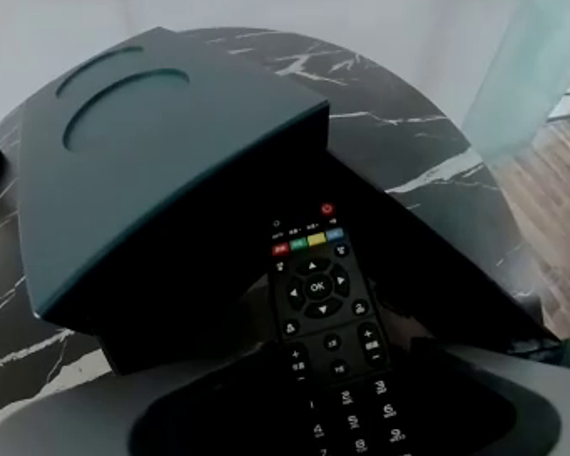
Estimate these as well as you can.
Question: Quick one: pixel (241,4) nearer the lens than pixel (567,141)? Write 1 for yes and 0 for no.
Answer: 1

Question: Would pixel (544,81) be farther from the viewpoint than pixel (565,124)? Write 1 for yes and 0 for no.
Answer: 0

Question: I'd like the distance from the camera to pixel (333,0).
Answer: 42.3 centimetres

